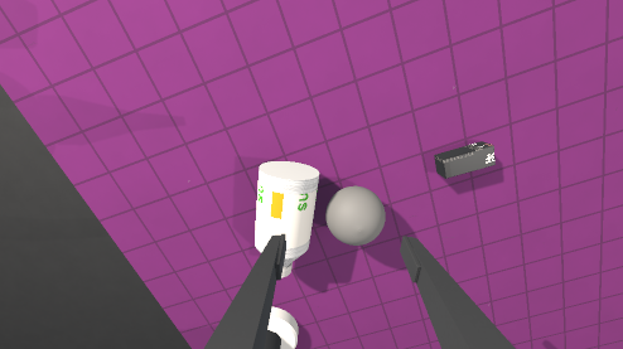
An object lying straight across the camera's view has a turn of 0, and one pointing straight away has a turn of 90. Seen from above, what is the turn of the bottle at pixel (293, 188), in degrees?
83
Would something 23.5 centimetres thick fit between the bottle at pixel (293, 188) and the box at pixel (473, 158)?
No
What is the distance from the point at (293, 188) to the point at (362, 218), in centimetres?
7.6
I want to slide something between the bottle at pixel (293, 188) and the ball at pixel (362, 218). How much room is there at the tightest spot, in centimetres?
1.4
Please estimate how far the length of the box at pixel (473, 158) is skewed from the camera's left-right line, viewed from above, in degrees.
18
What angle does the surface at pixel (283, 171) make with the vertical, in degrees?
0
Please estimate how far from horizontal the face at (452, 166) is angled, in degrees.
1
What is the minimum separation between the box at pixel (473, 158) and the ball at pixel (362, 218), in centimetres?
7.7
